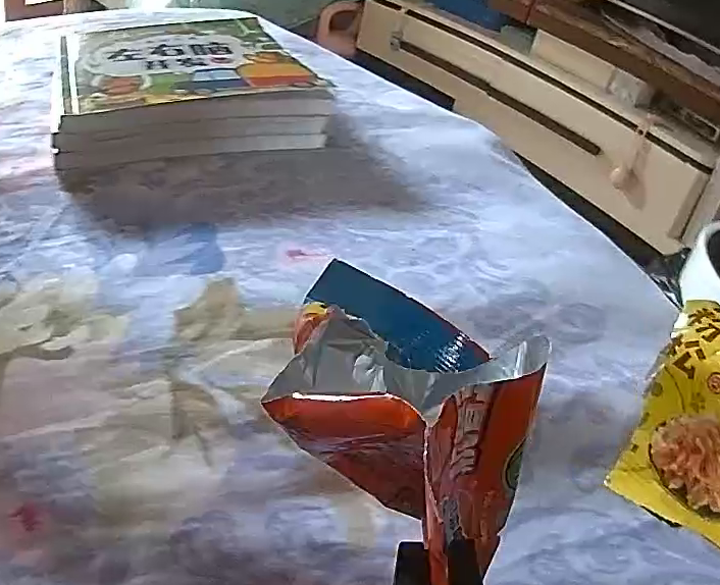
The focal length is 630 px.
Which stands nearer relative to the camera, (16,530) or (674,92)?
(16,530)

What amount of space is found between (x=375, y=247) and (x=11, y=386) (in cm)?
15.7

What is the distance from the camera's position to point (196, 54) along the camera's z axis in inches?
15.06

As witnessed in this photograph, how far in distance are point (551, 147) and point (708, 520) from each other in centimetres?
130.4

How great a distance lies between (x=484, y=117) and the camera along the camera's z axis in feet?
4.836

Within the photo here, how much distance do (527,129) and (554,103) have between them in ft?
0.318

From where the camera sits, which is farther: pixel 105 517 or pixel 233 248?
pixel 233 248

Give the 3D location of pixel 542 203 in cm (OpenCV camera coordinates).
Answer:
(9.7, -5.0, 33.6)

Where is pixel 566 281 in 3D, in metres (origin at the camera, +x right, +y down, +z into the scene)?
(0.090, -0.006, 0.273)

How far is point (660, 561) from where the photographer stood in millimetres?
168

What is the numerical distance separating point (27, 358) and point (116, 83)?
0.646ft

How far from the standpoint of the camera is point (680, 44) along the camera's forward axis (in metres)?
1.219

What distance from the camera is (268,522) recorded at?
162mm

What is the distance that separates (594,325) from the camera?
25.1 cm

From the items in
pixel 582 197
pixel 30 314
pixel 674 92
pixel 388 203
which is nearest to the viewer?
pixel 30 314

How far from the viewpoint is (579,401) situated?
21.3cm

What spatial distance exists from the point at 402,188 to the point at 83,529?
0.229m

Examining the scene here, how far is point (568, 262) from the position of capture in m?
0.288

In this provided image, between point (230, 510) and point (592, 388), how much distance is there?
13.4cm

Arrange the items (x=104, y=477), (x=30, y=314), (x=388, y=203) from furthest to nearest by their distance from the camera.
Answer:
(x=388, y=203) → (x=30, y=314) → (x=104, y=477)

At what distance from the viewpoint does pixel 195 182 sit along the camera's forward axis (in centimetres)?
30.2

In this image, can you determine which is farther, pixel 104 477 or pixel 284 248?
pixel 284 248

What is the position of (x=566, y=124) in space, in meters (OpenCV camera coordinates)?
(0.433, -0.376, 1.305)
